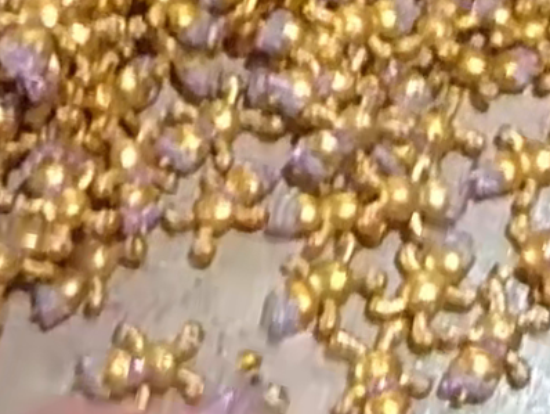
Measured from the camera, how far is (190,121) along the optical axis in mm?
963

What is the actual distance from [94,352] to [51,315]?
5.1 centimetres

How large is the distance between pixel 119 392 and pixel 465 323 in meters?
0.310

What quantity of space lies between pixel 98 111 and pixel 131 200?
9.1 centimetres

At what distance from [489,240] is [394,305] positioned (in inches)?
4.41

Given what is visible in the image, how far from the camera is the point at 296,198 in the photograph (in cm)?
92.8

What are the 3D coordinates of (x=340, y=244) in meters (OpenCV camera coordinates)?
(0.061, 0.035, 0.912)

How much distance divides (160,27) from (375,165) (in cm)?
25.3

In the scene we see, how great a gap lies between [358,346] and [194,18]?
360 millimetres

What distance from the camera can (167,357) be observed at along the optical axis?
87.9 cm

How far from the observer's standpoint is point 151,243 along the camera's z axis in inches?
37.86

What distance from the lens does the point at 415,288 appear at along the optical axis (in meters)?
0.891

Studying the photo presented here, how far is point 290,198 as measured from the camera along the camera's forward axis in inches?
36.72

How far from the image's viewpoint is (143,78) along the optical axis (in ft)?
3.200

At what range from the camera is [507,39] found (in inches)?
37.55

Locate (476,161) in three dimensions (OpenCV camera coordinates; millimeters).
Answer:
(195, -44, 939)

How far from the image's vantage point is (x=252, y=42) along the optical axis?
38.11 inches

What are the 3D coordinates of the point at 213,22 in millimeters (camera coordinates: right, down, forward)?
(-59, -179, 967)
